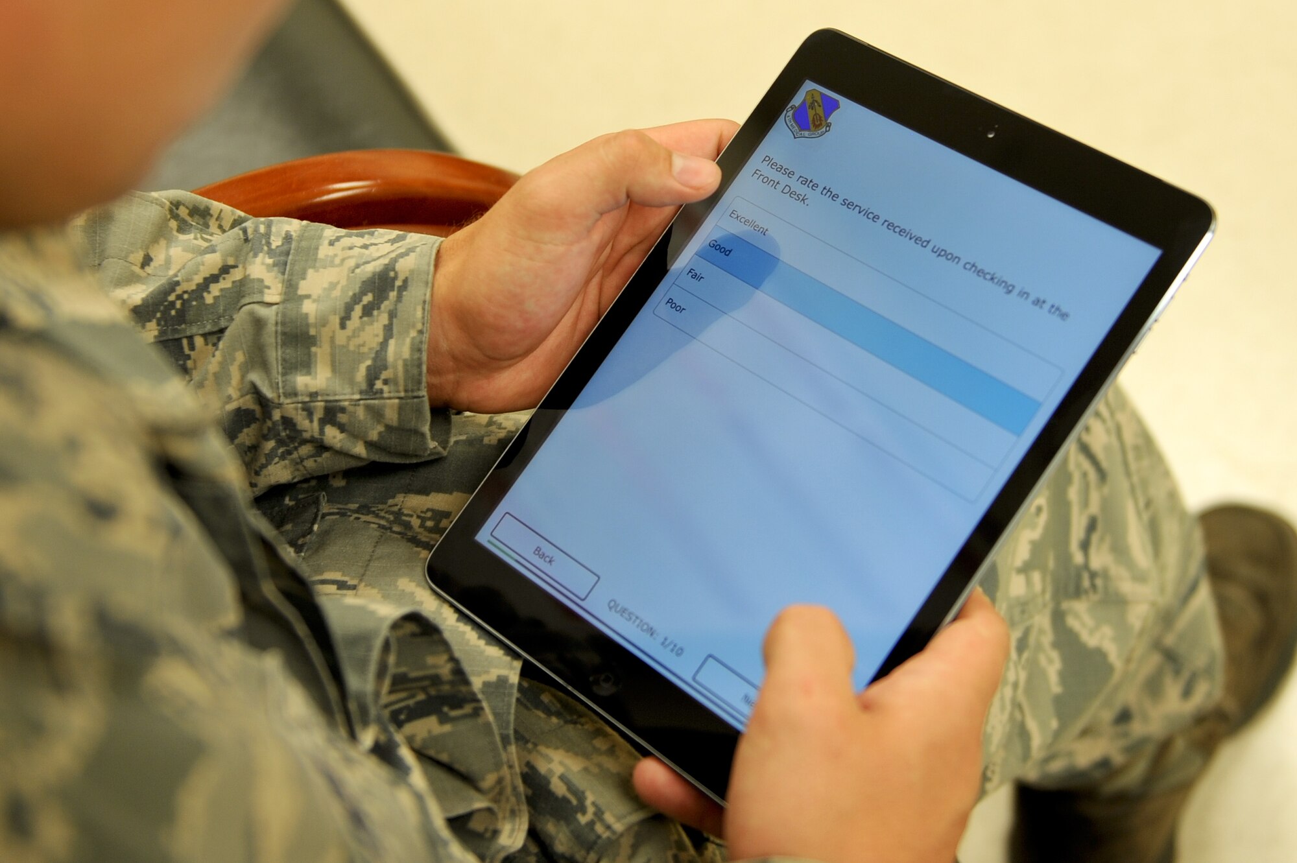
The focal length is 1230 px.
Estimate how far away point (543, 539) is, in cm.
41.1
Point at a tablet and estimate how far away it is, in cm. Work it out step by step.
Pixel: (817, 394)
Edges: (545, 666), (1076, 141)
Apparent size = √((1076 - 545)² + (666 - 141)²) = 747 px
Physical size ≈ 24.2 cm
Depth = focal length · physical size / apparent size = 1230 · 24.2 / 747 = 39.8 cm
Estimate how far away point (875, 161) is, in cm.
41.0
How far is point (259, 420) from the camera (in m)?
0.428
